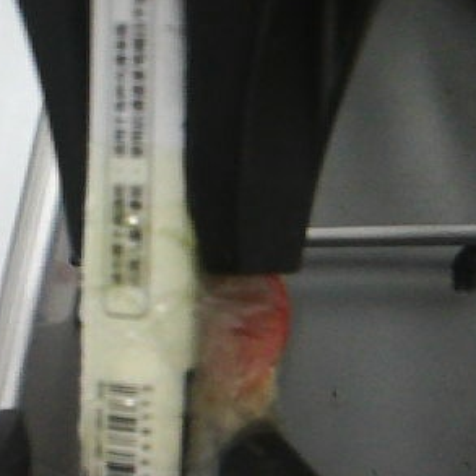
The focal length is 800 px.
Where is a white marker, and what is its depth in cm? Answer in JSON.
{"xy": [138, 246], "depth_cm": 10.3}
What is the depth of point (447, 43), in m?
1.379
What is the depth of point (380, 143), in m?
1.335
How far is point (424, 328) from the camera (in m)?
1.181
